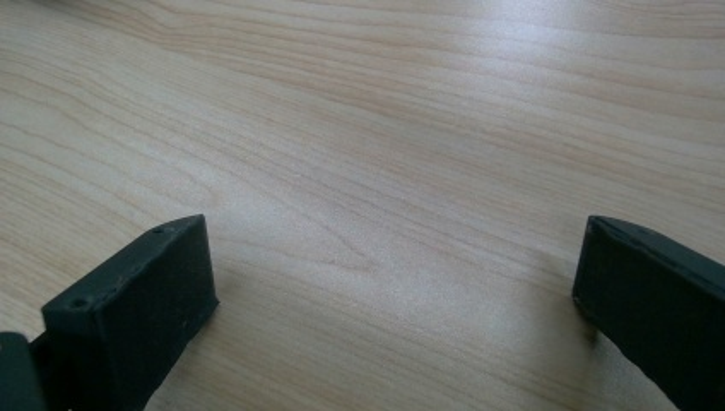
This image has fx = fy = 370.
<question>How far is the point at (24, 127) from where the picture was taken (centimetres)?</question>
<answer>12.2 cm.</answer>
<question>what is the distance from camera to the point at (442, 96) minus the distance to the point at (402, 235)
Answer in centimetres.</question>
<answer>2.3 cm.</answer>
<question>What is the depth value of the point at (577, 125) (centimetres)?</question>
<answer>12.2 cm.</answer>
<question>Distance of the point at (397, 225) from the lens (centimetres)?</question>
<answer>10.5 cm.</answer>
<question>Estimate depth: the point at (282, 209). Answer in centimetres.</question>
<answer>10.8 cm.</answer>
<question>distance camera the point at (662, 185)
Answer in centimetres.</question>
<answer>11.1 cm.</answer>
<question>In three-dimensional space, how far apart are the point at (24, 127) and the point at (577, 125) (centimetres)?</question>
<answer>18.2 cm.</answer>
